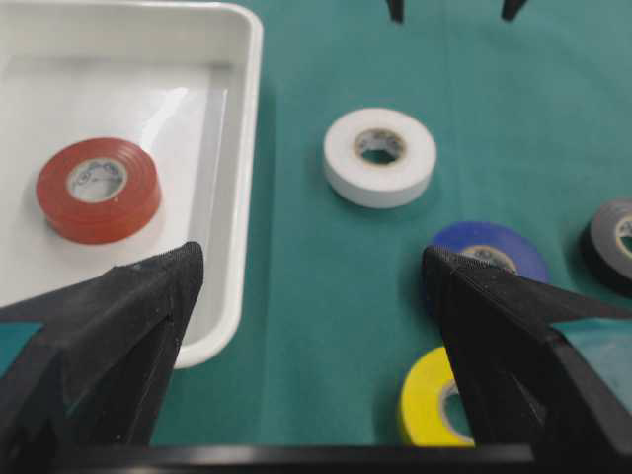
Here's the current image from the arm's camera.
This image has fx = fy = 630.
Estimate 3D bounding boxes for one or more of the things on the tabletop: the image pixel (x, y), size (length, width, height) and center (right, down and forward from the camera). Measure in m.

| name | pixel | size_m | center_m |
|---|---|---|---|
| white tape roll | [412, 148] | [0.076, 0.073, 0.019] | [0.042, -0.053, 0.430] |

